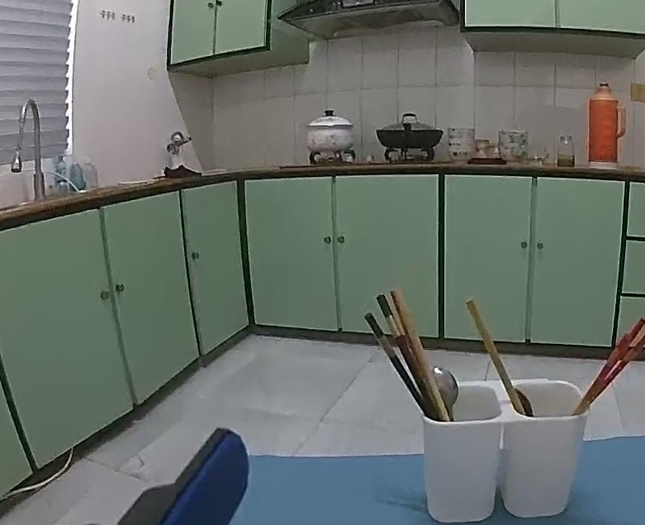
Check whether the distance from the camera to the point at (362,119) is below 2 m. Reply YES or NO.
NO
Check whether the distance from the camera to the faucet at (38,172) is below 4 m. Reply YES or NO.
YES
Check whether the distance from the camera to the metal spoon at (447,385) is below 0.3 m. Reply YES or NO.
NO
Check whether the distance from the camera to the white pot at (331,135) is below 5 m. Reply YES or NO.
YES
Check whether the distance from the camera to the black wok at (410,135) is below 1.1 m. Reply YES or NO.
NO
Check whether the distance from the camera to the wooden-handled utensil at (493,356) is below 0.2 m. Reply YES or NO.
NO
How far away from the viewer does the orange thermos at (606,126) sit?
Roughly 1.69 m from the viewpoint.
I'm wondering how far the metal spoon at (447,385) is from the point at (224,45).
Roughly 2.33 m in a straight line.
